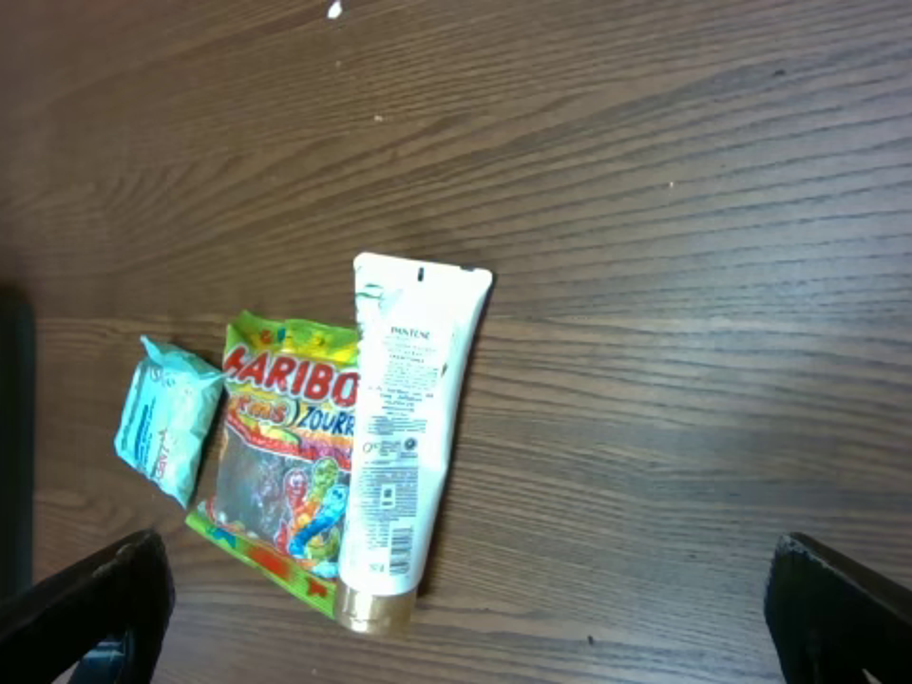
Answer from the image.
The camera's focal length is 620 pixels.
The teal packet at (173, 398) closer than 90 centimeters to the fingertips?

yes

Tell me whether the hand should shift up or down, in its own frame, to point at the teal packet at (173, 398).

down

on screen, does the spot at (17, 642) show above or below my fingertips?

below

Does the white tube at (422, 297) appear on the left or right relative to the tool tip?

left

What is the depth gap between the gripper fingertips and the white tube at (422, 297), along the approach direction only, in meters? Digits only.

0.252

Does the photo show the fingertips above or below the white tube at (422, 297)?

below

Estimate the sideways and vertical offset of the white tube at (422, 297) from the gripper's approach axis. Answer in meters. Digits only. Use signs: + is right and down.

-0.026, 0.051

